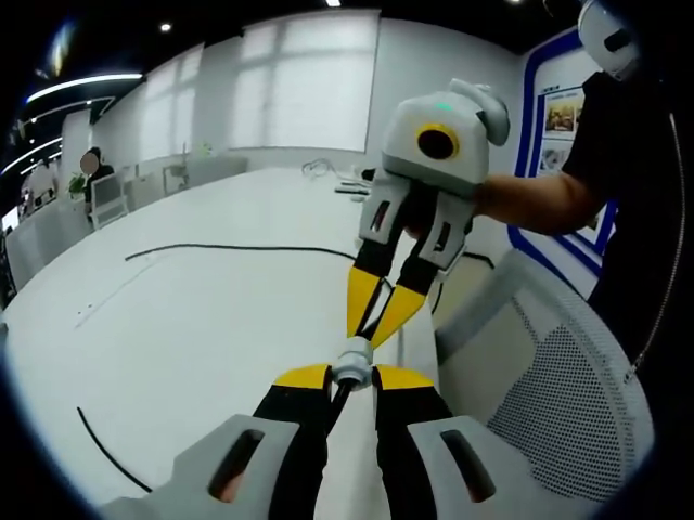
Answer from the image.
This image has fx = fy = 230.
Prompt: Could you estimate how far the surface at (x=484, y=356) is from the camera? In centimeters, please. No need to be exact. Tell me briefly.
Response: 23 centimeters from the camera.

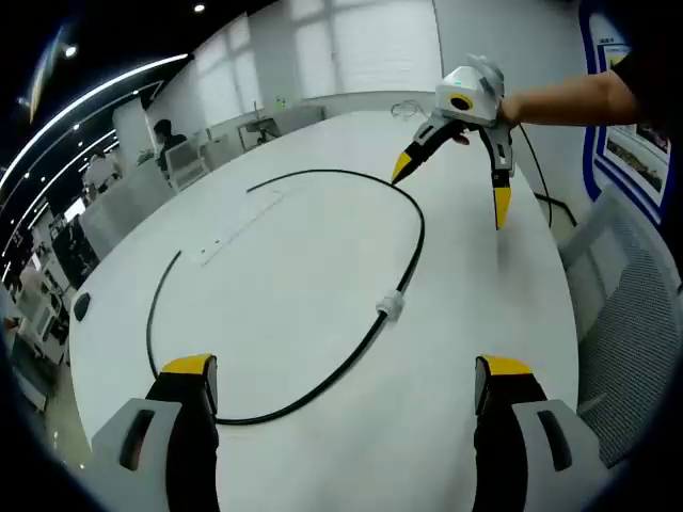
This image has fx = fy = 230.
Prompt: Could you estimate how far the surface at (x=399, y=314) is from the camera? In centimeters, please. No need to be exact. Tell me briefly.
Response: 24 centimeters from the camera.

